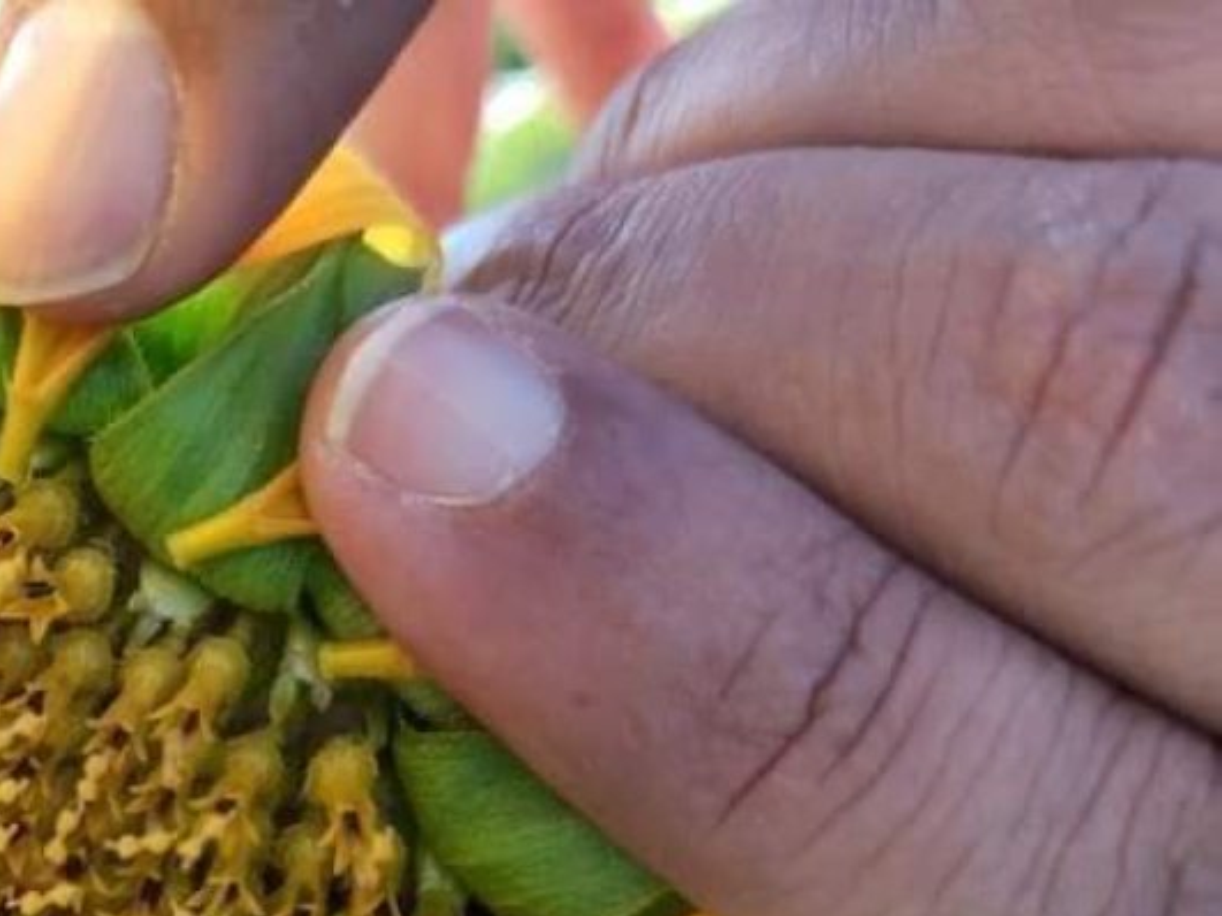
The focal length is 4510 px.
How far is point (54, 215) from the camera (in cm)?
21.8
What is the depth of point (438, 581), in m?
0.224
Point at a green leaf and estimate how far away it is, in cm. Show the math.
Pixel: (233, 431)
Edges: (164, 555), (344, 247)
Size in pixels = √((344 − 164)² + (555 − 247)²) = 357 px
Real size ≈ 1.8 cm
Distance = focal length × real size / size in pixels = 4510 × 1.8 / 357 = 22.7 cm
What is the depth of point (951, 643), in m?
0.226
